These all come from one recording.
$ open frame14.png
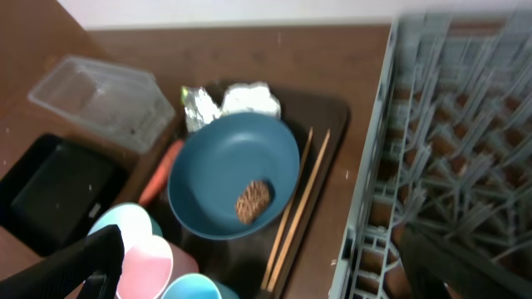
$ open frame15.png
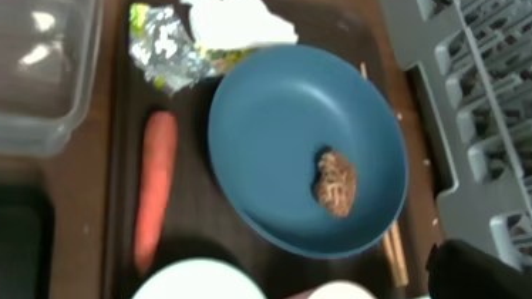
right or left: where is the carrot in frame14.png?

left

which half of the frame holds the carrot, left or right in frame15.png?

left

